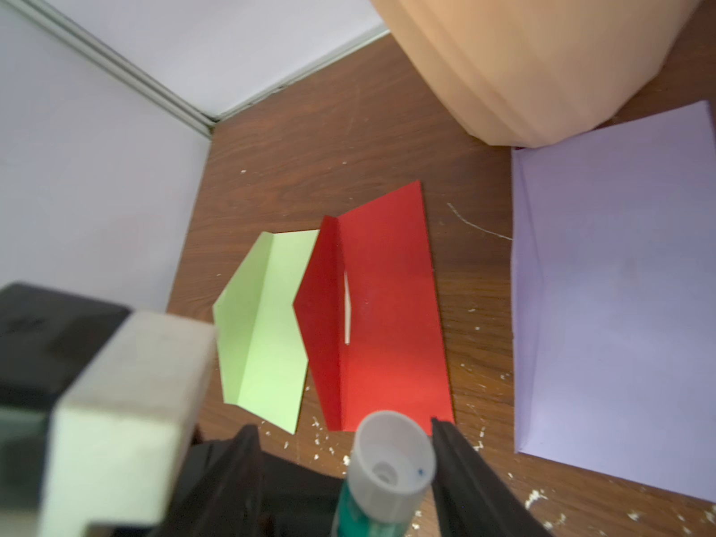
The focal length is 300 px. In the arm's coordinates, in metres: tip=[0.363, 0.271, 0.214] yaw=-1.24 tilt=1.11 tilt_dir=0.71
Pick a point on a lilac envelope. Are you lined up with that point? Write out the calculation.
Lilac envelope: pixel (627, 302)
Going straight down, the gripper lands at: (336, 440)
Error right in the image ≈ 0.113 m
Error up in the image ≈ 0.084 m
Image right, in the arm's axes = (cos(yaw), sin(yaw)) = (cos(-1.24), sin(-1.24)) = (0.325, -0.946)
Image up, in the arm's axes = (-sin(yaw), cos(yaw)) = (0.946, 0.325)
Move = error right * image right + error up * image up = 0.113 * (0.325, -0.946) + 0.084 * (0.946, 0.325) = (0.116, -0.080) m
Goal = tip + move = (0.363, 0.271) + (0.116, -0.080) = (0.479, 0.191) m
Distance to move = sqrt(0.116^2 + (-0.080)^2) = 0.141 m
Lined up (within 0.02 m)? 0.141 >= 0.02, so no
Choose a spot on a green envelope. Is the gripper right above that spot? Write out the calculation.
Green envelope: pixel (260, 339)
Going straight down, the gripper lands at: (336, 440)
Error right in the image ≈ -0.265 m
Error up in the image ≈ 0.127 m
Image right, in the arm's axes = (cos(yaw), sin(yaw)) = (cos(-1.24), sin(-1.24)) = (0.325, -0.946)
Image up, in the arm's axes = (-sin(yaw), cos(yaw)) = (0.946, 0.325)
Move = error right * image right + error up * image up = -0.265 * (0.325, -0.946) + 0.127 * (0.946, 0.325) = (0.034, 0.292) m
Goal = tip + move = (0.363, 0.271) + (0.034, 0.292) = (0.397, 0.563) m
Distance to move = sqrt(0.034^2 + 0.292^2) = 0.294 m
Lined up (within 0.02 m)? 0.294 >= 0.02, so no
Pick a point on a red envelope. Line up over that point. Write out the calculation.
Red envelope: pixel (385, 316)
Going straight down, the gripper lands at: (336, 440)
Error right in the image ≈ -0.071 m (measured parallel to the ground, though from here the point appears right of the landing spot)
Error up in the image ≈ 0.116 m
Image right, in the arm's axes = (cos(yaw), sin(yaw)) = (cos(-1.24), sin(-1.24)) = (0.325, -0.946)
Image up, in the arm's axes = (-sin(yaw), cos(yaw)) = (0.946, 0.325)
Move = error right * image right + error up * image up = -0.071 * (0.325, -0.946) + 0.116 * (0.946, 0.325) = (0.087, 0.105) m
Goal = tip + move = (0.363, 0.271) + (0.087, 0.105) = (0.450, 0.376) m
Distance to move = sqrt(0.087^2 + 0.105^2) = 0.136 m
Lined up before the move (within 0.02 m)? 0.136 >= 0.02, so no
